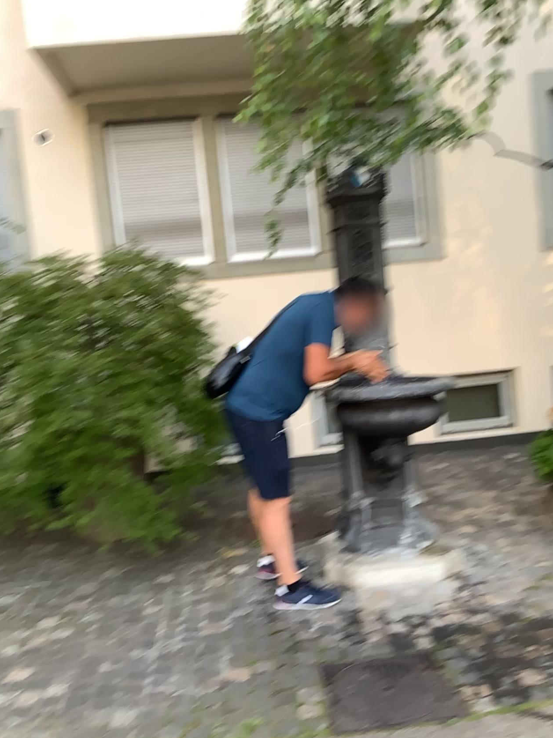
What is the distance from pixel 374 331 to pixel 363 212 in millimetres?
613

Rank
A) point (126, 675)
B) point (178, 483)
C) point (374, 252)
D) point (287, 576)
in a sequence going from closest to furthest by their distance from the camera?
point (126, 675) → point (287, 576) → point (374, 252) → point (178, 483)

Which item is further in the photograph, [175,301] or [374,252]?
[175,301]

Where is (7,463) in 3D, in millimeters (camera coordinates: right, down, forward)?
(-1529, 538, 4005)

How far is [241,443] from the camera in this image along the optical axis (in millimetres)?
3321

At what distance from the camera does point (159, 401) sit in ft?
13.6

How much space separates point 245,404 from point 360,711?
1.37 m

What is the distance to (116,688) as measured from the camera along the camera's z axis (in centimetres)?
277

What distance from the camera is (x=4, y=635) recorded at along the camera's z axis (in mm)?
3357

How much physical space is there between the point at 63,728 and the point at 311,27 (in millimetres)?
2918

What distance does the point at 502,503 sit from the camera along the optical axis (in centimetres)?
451

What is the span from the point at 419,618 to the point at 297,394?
1.15 m

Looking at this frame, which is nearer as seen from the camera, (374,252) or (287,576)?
(287,576)

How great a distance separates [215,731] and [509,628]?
51.9 inches

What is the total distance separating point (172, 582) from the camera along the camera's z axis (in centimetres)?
380

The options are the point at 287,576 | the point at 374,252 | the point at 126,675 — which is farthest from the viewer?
the point at 374,252

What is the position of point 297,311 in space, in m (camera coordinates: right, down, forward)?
(0.10, -0.26, 3.16)

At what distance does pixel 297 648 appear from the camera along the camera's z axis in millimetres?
2972

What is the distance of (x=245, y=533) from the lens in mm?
4494

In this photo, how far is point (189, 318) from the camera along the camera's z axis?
4.35m

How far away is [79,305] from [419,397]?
199 centimetres

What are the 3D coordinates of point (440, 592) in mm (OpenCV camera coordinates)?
(781, 1069, 3353)

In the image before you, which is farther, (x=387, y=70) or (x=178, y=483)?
(x=178, y=483)
